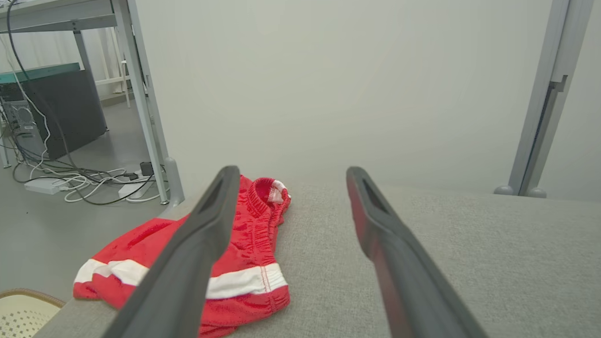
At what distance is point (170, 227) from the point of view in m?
0.34

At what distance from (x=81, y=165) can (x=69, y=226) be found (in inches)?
23.67

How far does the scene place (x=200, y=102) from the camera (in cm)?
80.5

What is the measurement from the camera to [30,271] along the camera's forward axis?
2.812 feet

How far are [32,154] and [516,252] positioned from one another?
7.076 ft

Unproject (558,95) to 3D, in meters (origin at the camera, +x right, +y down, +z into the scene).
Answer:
(0.540, -0.154, 0.561)

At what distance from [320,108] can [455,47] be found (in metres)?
0.33

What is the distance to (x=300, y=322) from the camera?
9.41 inches

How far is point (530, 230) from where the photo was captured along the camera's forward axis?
0.33 m

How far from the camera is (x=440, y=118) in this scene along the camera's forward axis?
64.3 centimetres

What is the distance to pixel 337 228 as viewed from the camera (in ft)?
1.14

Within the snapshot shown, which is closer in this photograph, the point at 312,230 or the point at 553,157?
the point at 312,230

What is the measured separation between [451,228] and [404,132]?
1.270ft

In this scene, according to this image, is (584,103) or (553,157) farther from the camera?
(553,157)

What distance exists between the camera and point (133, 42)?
89.2cm

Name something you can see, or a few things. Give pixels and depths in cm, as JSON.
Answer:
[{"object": "dark computer tower", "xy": [60, 111], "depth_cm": 161.0}, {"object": "desk", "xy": [48, 10], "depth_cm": 98.6}]

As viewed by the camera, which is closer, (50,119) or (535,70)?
(535,70)

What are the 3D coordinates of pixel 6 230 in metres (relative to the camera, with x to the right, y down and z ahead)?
(-1.135, 0.240, 1.049)
